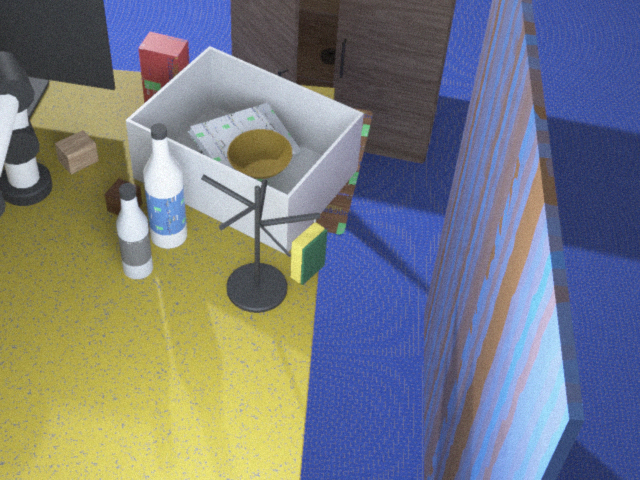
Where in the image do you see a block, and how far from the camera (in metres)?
(76, 152), 2.135 metres

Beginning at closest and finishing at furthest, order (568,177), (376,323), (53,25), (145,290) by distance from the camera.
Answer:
(145,290) < (53,25) < (376,323) < (568,177)

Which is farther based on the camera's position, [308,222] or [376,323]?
[376,323]

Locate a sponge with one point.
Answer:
(308, 253)

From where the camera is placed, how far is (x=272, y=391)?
5.995 ft

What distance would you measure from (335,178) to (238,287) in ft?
1.101

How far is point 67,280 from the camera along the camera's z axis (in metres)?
1.974

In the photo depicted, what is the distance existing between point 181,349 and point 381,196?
1639 mm

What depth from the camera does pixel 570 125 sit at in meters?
3.699

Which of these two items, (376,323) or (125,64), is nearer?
(376,323)

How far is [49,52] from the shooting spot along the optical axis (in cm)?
219.4

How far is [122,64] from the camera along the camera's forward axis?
12.460 feet

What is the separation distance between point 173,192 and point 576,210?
6.208ft

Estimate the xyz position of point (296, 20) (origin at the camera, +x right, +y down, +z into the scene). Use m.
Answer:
(-0.070, -0.651, 2.914)

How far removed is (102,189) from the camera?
7.030ft

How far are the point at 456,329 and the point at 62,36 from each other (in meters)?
1.116

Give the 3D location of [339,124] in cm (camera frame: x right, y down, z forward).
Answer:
(4.3, -25.2, 214.8)

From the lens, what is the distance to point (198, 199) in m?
2.089

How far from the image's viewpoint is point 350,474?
8.865ft
